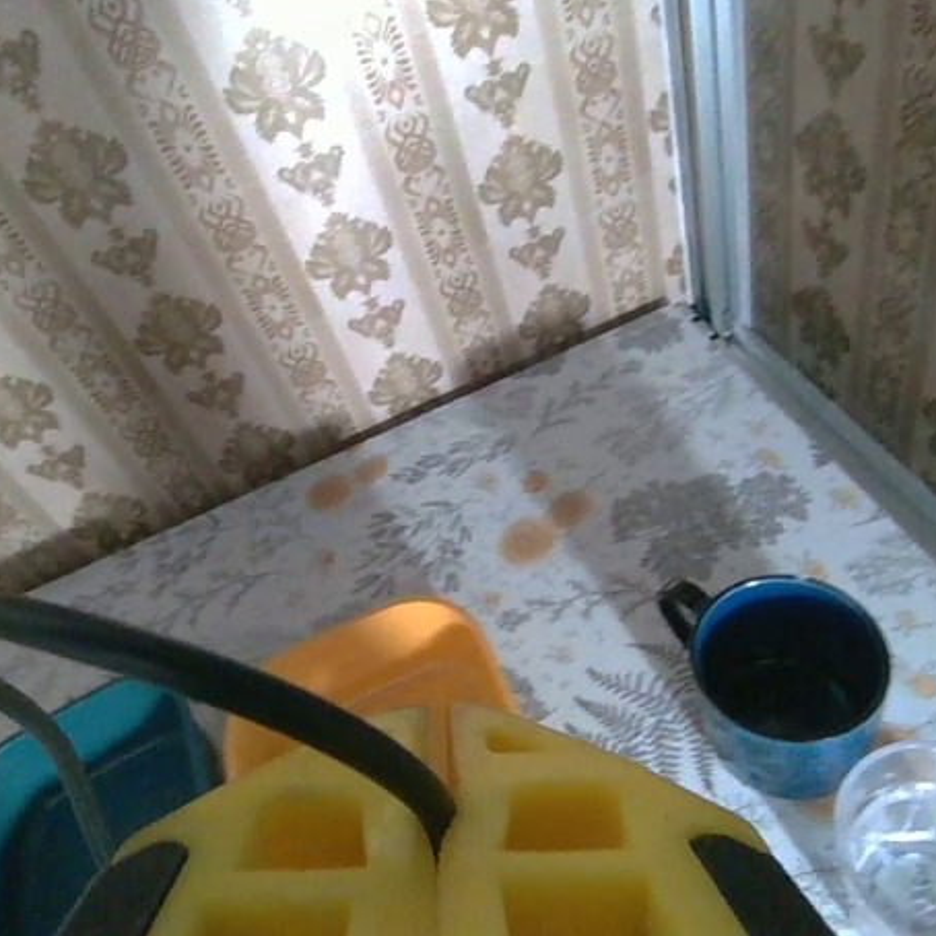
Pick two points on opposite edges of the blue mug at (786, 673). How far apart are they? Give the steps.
Real span ≈ 8.9 cm
Endpoints: (703, 705), (883, 638)
Span in the image = √((883 − 703)² + (705 − 638)²) = 192 px
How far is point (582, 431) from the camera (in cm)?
63.4
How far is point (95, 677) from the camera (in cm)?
61.0
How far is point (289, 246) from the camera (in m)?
0.589
